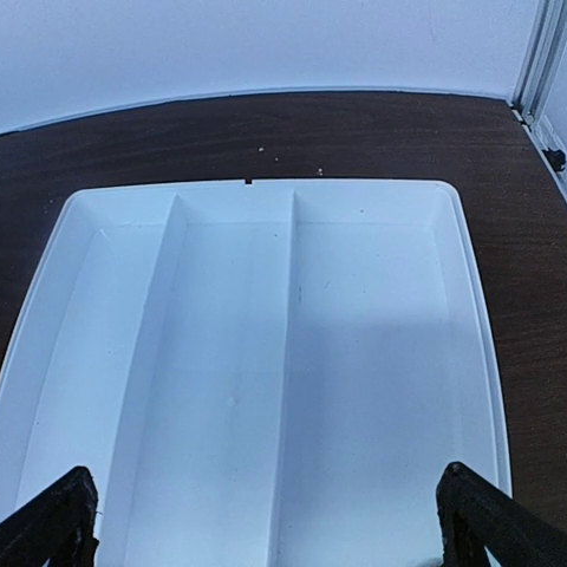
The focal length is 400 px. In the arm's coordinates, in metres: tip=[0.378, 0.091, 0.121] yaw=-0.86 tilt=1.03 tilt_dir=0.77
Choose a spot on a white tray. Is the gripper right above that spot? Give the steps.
White tray: at (260, 357)
Spot straight below the gripper: (292, 510)
Offset right in the image: about -0.015 m
Offset up in the image: about 0.087 m
Image right, in the arm's axes = (cos(yaw), sin(yaw)) = (cos(-0.86), sin(-0.86)) = (0.652, -0.758)
Image up, in the arm's axes = (-sin(yaw), cos(yaw)) = (0.758, 0.652)
Move = offset right * image right + offset up * image up = -0.015 * (0.652, -0.758) + 0.087 * (0.758, 0.652) = (0.056, 0.068) m
Goal = tip + move = (0.378, 0.091) + (0.056, 0.068) = (0.434, 0.159) m
Length of the move = sqrt(0.056^2 + 0.068^2) = 0.088 m
Lined up (within 0.02 m)? 0.088 >= 0.02, so no
